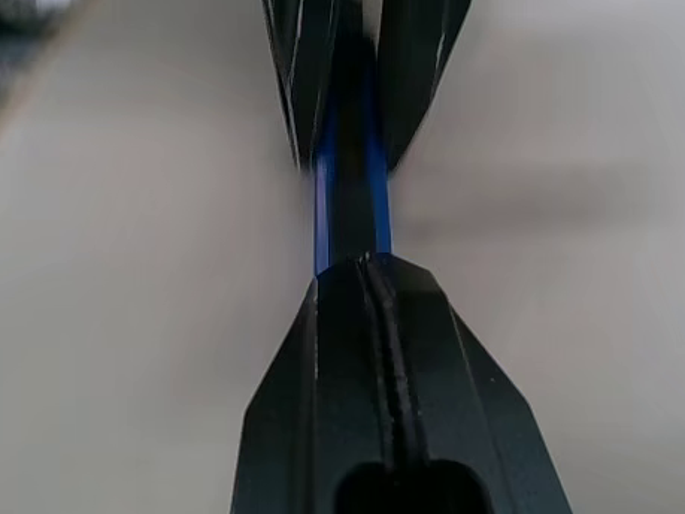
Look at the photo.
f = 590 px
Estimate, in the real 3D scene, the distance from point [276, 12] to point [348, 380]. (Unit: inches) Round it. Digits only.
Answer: 3
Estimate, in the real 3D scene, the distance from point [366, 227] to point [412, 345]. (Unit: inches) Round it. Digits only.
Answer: 2
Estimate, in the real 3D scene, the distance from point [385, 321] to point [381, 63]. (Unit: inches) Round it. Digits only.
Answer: 3
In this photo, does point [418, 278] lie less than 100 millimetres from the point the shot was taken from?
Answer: yes
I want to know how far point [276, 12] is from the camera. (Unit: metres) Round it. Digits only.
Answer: 0.11
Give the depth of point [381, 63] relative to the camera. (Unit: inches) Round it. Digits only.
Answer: 5
